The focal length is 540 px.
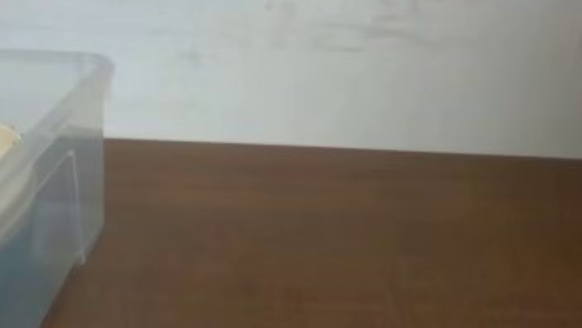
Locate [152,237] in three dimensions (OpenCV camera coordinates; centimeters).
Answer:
(-11.6, 6.2, 44.3)

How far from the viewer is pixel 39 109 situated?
16.79 inches

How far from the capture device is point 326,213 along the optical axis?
49.9 centimetres

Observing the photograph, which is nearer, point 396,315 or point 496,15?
point 396,315

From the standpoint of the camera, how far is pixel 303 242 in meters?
0.45

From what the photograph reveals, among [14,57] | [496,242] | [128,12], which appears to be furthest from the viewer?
[128,12]

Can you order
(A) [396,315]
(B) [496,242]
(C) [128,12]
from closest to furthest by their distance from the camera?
(A) [396,315], (B) [496,242], (C) [128,12]

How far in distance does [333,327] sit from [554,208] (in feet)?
0.98

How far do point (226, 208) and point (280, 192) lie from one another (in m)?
0.06

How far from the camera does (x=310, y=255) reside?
0.43m

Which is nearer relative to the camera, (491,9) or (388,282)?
(388,282)

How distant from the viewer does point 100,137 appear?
0.41m

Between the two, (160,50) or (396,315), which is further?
(160,50)

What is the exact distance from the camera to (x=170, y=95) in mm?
608

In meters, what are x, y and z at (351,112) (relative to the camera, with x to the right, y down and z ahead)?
(0.068, -0.057, 0.623)

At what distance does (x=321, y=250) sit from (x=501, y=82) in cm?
30.9

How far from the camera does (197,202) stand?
19.74 inches

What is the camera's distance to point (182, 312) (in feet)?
1.19

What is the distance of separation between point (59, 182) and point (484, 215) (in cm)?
37.8

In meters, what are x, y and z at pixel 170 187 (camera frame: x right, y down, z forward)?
(-0.119, 0.023, 0.525)

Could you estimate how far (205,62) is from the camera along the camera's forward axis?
0.59 meters

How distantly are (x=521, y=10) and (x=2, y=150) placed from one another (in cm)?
51.0

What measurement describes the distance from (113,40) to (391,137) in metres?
0.33
